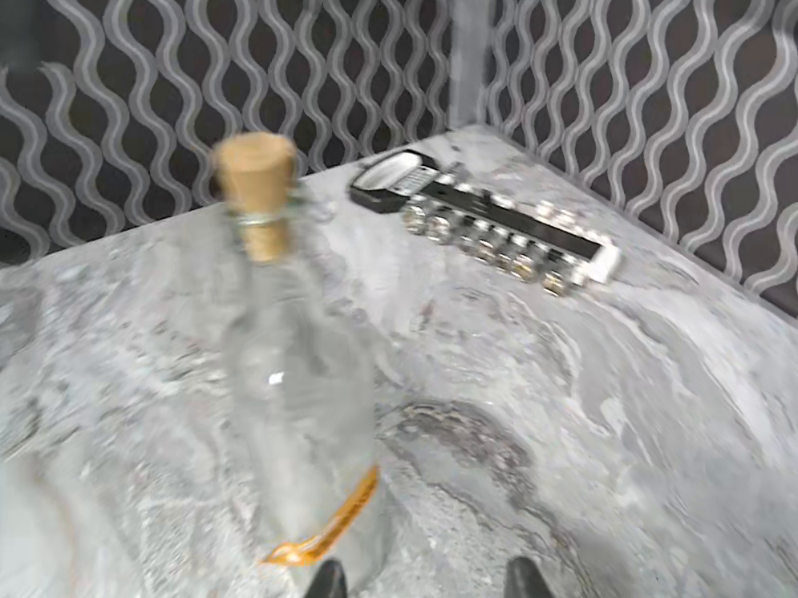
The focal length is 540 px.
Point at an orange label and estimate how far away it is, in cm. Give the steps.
Position in the image: (341, 524)
Endpoints: (284, 566), (377, 486)
Size in pixels = sqrt((377 - 284)^2 + (566 - 486)^2) = 123 px
Real size ≈ 6.1 cm
Depth = focal length * real size / size in pixels = 540 * 6.1 / 123 = 26.8 cm
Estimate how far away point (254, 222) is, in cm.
17.8
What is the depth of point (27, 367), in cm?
46.2
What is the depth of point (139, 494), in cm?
38.2
